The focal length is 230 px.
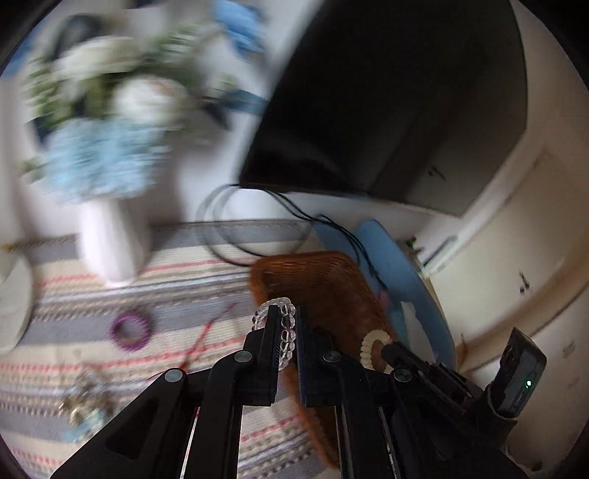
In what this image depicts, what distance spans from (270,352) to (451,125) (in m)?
0.401

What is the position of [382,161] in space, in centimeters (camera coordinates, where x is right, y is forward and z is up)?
(12.6, 27.3, 12.2)

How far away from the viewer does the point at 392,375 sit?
0.063 m

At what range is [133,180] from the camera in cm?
12.9

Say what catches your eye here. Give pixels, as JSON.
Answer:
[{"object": "striped cloth", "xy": [92, 294]}, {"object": "clear bead bracelet", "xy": [285, 331]}]

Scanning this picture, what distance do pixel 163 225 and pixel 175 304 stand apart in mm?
140

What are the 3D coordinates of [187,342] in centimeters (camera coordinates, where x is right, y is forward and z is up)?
(-12.5, 24.3, -11.2)

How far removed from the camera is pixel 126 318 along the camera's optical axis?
218 millimetres

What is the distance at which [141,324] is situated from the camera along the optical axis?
0.738 ft

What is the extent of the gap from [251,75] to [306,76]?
9.8cm

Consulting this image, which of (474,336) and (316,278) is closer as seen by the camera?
(316,278)

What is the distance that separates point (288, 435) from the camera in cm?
21.1

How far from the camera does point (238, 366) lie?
0.222 ft

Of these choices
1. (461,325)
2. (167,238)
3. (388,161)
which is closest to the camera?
(388,161)

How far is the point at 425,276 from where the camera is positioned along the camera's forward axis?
2039mm

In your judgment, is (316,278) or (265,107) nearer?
(265,107)

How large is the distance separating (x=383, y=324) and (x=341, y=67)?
336 mm

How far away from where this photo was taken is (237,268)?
13.55 inches
